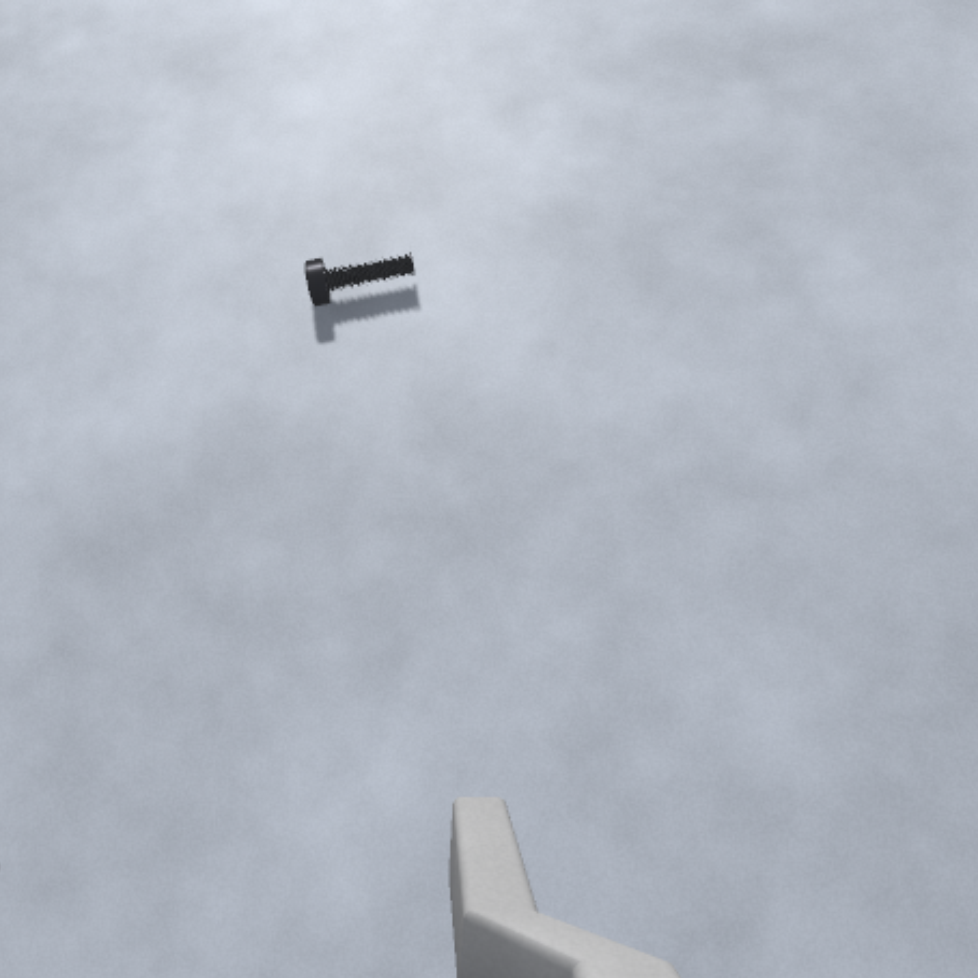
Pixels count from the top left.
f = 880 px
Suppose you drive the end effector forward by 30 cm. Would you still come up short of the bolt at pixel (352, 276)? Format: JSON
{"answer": false}
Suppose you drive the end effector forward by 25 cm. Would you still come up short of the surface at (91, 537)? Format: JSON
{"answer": false}
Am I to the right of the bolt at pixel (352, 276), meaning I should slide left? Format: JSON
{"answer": false}
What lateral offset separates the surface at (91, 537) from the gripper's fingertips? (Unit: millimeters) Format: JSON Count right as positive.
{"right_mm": -65}
